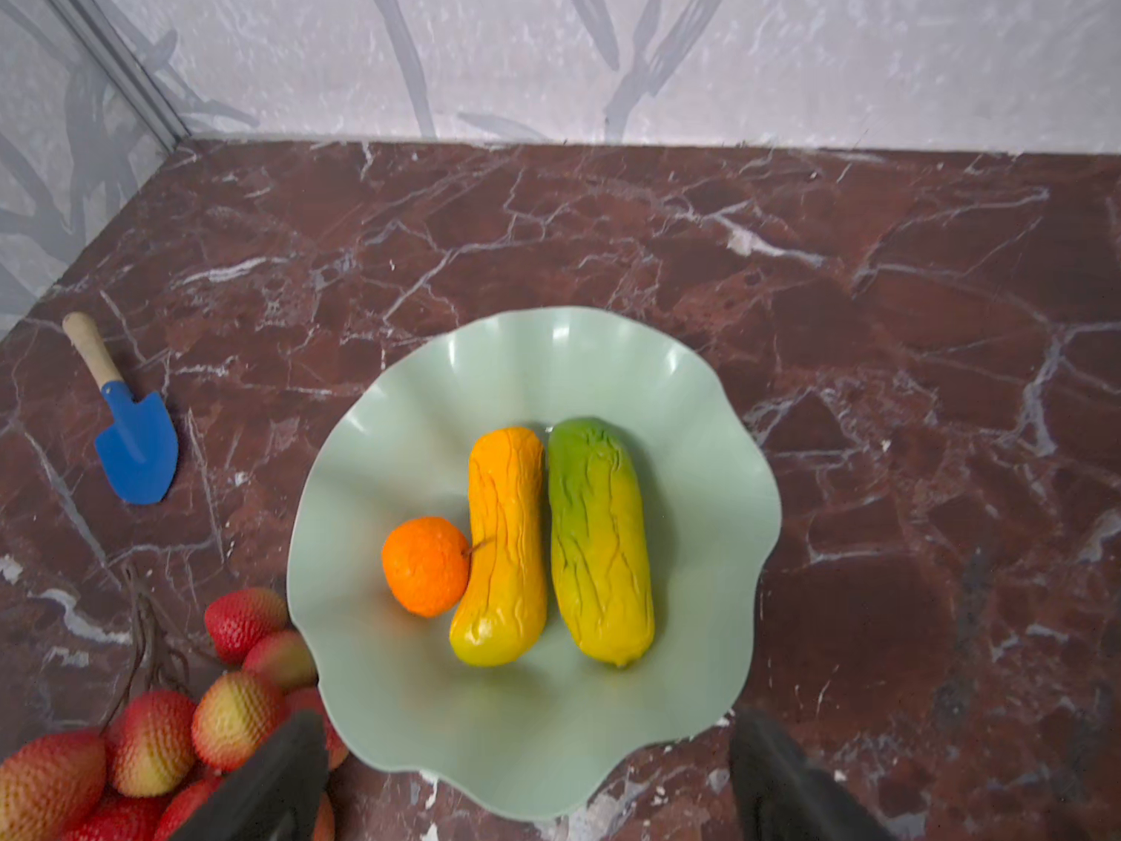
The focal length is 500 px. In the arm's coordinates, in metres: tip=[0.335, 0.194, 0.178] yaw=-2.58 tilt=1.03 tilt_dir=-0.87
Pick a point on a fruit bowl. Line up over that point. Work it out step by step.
Fruit bowl: at (383, 427)
Where the gripper would land: (585, 749)
Gap right in the picture ≈ -0.106 m
Gap up in the picture ≈ 0.151 m
Picture right, in the arm's axes = (cos(yaw), sin(yaw)) = (cos(-2.58), sin(-2.58)) = (-0.846, -0.533)
Picture up, in the arm's axes = (-sin(yaw), cos(yaw)) = (0.533, -0.846)
Move = gap right × picture right + gap up × picture up = -0.106 × (-0.846, -0.533) + 0.151 × (0.533, -0.846) = (0.170, -0.071) m
New position = tip + move = (0.335, 0.194) + (0.170, -0.071) = (0.505, 0.123) m
Distance to move = √(0.170² + (-0.071)²) = 0.184 m
Lined up to begin with (within 0.02 m)? 0.184 ≥ 0.02, so no
